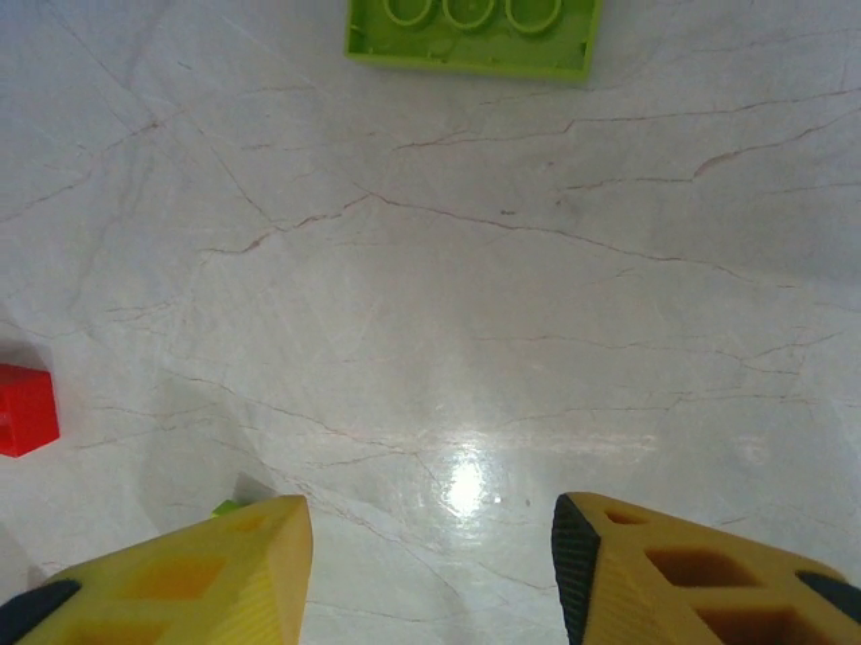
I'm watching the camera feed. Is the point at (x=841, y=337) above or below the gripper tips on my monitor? Above
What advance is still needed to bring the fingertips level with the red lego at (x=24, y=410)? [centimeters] About 10.9 cm
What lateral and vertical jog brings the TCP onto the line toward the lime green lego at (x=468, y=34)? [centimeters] Right by 1.0 cm, up by 8.0 cm
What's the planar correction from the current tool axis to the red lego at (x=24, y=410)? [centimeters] Left by 16.6 cm, down by 5.5 cm
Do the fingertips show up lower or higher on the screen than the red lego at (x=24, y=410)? Lower
